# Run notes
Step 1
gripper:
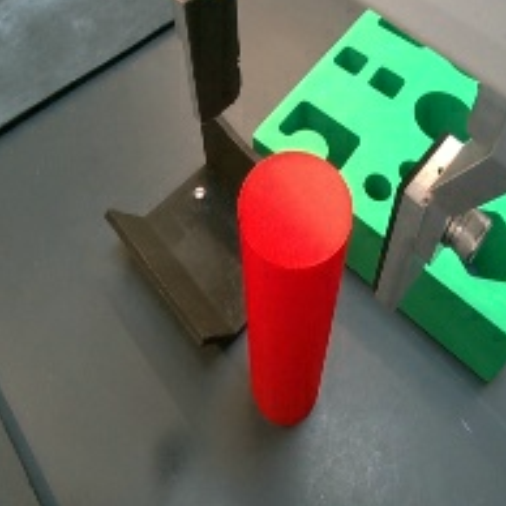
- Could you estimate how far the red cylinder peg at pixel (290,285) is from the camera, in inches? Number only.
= 6.8
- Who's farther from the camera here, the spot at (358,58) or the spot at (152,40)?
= spot at (152,40)
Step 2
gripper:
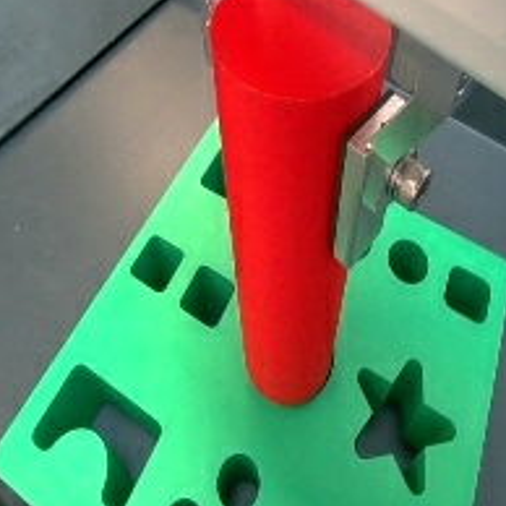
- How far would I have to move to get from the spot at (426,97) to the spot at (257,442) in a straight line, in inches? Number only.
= 6.4
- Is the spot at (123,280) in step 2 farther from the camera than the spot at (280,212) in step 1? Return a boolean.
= True
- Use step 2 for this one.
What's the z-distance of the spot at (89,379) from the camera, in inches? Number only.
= 9.9
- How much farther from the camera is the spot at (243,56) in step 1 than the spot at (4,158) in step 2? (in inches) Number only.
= 3.4
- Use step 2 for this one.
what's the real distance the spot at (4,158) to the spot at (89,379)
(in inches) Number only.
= 8.6
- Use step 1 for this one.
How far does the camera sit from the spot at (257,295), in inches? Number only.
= 7.5
